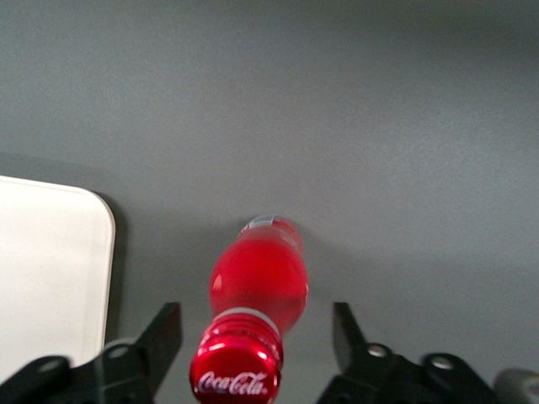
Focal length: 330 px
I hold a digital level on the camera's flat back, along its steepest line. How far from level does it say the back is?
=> Approx. 5 degrees.
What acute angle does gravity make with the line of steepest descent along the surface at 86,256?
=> Approx. 90 degrees.
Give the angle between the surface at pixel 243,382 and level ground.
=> Approx. 1 degree.
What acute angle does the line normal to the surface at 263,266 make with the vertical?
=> Approx. 62 degrees.
